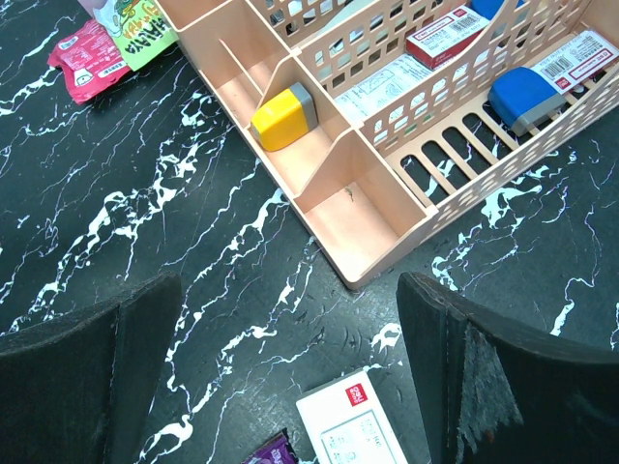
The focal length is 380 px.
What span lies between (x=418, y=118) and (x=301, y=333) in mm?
204

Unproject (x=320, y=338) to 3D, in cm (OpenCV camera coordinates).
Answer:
(0.9, 8.5, 31.3)

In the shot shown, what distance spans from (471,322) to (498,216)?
0.27 m

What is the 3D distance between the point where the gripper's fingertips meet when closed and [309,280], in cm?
18.0

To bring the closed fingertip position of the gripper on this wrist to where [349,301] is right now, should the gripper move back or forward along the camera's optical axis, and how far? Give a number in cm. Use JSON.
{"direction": "forward", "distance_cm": 16.9}

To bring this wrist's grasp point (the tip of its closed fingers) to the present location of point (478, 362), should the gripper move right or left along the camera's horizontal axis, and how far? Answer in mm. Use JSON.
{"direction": "right", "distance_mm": 46}

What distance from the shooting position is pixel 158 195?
36.8cm

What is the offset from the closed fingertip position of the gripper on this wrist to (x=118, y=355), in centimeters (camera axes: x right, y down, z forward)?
(-4.2, 1.4, -5.2)

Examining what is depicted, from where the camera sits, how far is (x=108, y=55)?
0.41 m

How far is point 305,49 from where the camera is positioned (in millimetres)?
291

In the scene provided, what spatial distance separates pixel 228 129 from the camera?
0.38 meters

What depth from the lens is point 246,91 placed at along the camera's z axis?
37.4 cm

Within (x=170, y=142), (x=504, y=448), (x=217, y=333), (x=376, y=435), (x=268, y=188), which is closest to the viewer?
(x=504, y=448)

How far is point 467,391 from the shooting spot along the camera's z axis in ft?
0.29

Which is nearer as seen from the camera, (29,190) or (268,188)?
(268,188)

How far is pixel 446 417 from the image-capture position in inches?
4.02

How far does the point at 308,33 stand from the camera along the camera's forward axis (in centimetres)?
39.0

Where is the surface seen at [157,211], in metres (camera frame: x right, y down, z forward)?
(-0.146, -0.023, 0.363)

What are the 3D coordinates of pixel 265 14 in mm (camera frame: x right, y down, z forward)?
(-40, -199, 341)

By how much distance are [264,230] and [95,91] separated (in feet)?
0.79

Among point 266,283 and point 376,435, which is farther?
point 266,283

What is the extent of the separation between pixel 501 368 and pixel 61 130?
0.47 m

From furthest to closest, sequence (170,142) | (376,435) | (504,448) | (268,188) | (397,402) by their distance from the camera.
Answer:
1. (170,142)
2. (268,188)
3. (397,402)
4. (376,435)
5. (504,448)

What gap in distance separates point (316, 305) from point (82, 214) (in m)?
0.25

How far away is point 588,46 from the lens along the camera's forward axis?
33.6 cm

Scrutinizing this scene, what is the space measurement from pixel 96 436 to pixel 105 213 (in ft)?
1.07

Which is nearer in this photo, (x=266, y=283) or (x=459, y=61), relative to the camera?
(x=459, y=61)
